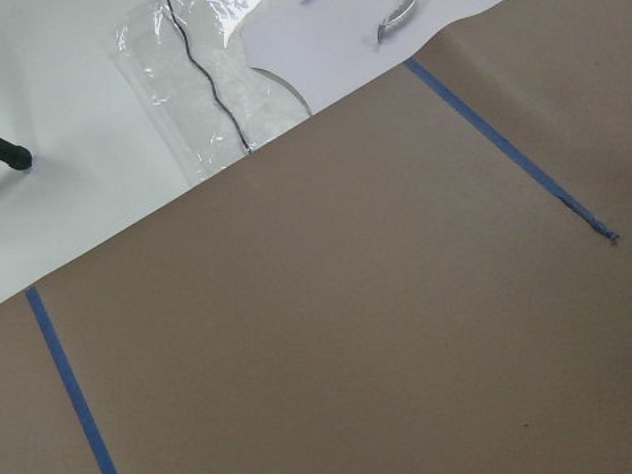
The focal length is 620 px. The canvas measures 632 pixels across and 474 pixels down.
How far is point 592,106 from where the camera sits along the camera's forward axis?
0.545 meters

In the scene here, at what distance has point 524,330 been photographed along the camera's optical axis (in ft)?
1.477

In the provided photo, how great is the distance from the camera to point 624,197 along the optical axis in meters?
0.496

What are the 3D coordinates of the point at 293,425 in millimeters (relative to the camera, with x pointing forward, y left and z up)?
(434, 16, -135)

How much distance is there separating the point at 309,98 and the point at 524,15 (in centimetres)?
24.3

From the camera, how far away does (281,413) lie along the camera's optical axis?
0.439 meters

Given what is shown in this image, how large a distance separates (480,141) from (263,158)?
190 mm

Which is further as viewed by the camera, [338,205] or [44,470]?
[338,205]

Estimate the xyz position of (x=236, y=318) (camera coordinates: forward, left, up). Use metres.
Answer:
(0.482, 0.063, -0.064)

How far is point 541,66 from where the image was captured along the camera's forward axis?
575 millimetres

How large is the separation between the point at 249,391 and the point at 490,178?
26.2 centimetres

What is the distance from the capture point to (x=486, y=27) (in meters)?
0.608

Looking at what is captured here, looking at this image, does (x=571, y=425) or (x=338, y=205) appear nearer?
(x=571, y=425)

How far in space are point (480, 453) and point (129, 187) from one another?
1.566ft

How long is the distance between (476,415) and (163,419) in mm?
225

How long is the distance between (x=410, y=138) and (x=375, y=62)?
0.227 meters

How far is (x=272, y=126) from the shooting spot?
71.6cm

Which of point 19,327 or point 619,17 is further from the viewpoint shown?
point 619,17

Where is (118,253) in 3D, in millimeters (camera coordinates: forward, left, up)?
(527, 171, -14)

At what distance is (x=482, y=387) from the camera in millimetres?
433

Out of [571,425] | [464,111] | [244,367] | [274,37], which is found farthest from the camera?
[274,37]

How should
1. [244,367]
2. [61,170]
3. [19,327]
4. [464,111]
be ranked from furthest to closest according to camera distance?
1. [61,170]
2. [464,111]
3. [19,327]
4. [244,367]

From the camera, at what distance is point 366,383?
444 millimetres
